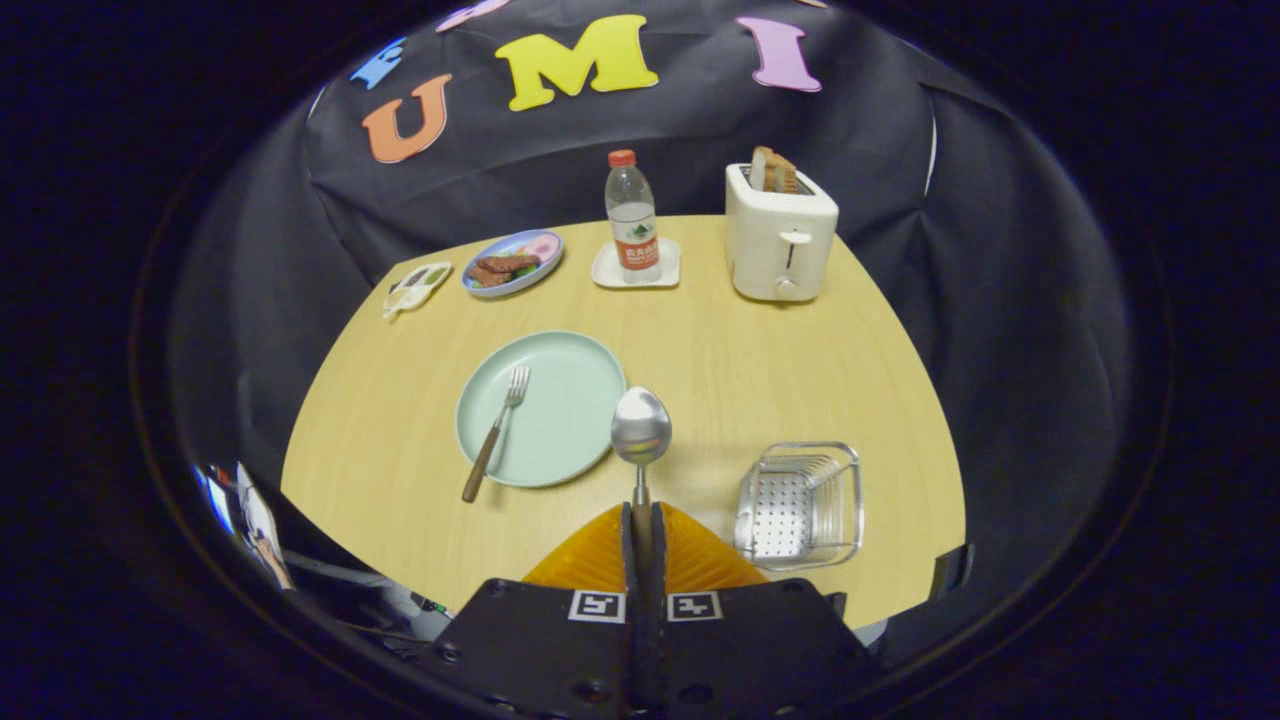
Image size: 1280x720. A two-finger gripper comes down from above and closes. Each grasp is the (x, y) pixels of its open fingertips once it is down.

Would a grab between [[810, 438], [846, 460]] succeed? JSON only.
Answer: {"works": false, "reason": "finger_hits_object"}

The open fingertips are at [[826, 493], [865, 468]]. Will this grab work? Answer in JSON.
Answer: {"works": true}

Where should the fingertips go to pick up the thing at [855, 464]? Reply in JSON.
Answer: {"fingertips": [[822, 487], [868, 476]]}

